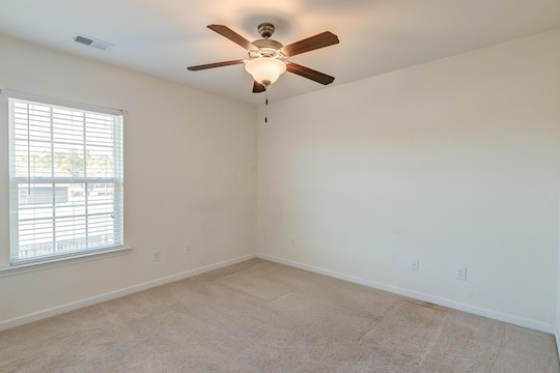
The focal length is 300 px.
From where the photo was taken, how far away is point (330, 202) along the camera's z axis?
402 cm

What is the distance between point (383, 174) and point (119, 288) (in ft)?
10.7

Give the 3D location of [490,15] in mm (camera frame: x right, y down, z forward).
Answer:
(1566, -1282, 2237)

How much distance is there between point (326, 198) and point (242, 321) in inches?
77.3

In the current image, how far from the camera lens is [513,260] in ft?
8.93

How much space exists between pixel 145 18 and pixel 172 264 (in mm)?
2785

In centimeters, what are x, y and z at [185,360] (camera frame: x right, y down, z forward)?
(-69, 127, 217)

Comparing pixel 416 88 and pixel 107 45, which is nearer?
pixel 107 45

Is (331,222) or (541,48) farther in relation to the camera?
(331,222)

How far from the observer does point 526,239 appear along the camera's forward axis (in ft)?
8.72

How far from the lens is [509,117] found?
2.70m

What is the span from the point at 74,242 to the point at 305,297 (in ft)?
8.09

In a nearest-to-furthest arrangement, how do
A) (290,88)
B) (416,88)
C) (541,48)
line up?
(541,48) → (416,88) → (290,88)

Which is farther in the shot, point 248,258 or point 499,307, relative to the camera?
point 248,258

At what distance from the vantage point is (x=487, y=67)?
2786mm

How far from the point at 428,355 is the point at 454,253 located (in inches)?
46.3

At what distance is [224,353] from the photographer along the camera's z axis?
2256 mm

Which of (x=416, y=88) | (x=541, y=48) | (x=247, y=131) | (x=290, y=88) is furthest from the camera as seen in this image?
(x=247, y=131)

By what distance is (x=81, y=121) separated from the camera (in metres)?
2.95

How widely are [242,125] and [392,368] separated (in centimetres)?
362

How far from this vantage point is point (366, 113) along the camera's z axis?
143 inches

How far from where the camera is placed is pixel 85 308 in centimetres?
298

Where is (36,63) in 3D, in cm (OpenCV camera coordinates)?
(-223, -113, 266)
